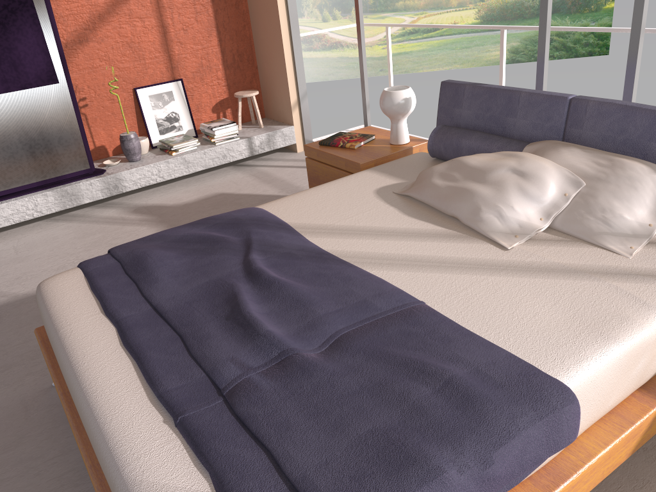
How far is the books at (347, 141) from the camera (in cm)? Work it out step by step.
Edge pixels: (319, 144), (374, 135)
Physical span ≈ 37.1 cm
Span in the image = sqrt((374 - 319)^2 + (144 - 135)^2) = 56 px
Focal length ≈ 570 px
Distance from the camera = focal length * physical span / span in the image = 570 * 37.1 / 56 = 377.6 cm
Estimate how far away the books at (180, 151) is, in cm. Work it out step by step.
Edge pixels: (160, 149), (197, 146)
Physical span ≈ 33.6 cm
Span in the image = sqrt((197 - 160)^2 + (149 - 146)^2) = 37 px
Distance from the camera = focal length * physical span / span in the image = 570 * 33.6 / 37 = 517.6 cm
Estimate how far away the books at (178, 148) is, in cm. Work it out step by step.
Edge pixels: (158, 146), (199, 144)
Physical span ≈ 37.6 cm
Span in the image = sqrt((199 - 158)^2 + (146 - 144)^2) = 41 px
Distance from the camera = focal length * physical span / span in the image = 570 * 37.6 / 41 = 522.7 cm
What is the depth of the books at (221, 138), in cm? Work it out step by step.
Edge pixels: (203, 137), (238, 136)
Physical span ≈ 32.8 cm
Span in the image = sqrt((238 - 203)^2 + (137 - 136)^2) = 35 px
Distance from the camera = focal length * physical span / span in the image = 570 * 32.8 / 35 = 534.2 cm
